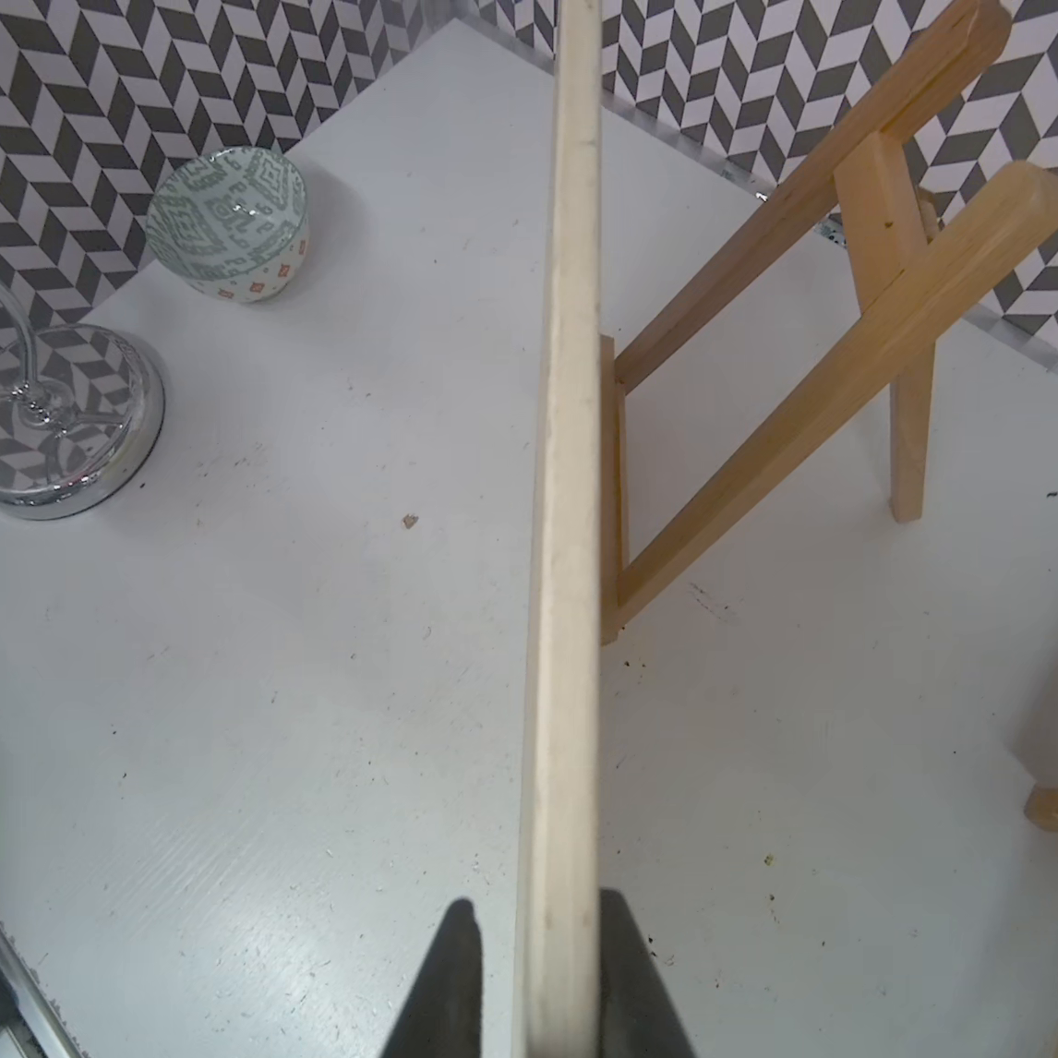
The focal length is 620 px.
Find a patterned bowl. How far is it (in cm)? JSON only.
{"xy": [224, 221], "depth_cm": 48.6}
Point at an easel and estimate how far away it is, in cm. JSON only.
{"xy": [926, 270], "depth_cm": 18.7}
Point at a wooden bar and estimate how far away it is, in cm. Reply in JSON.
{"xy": [1018, 210], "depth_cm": 16.3}
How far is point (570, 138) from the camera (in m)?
0.106
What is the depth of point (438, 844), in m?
0.355
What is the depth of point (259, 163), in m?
0.493
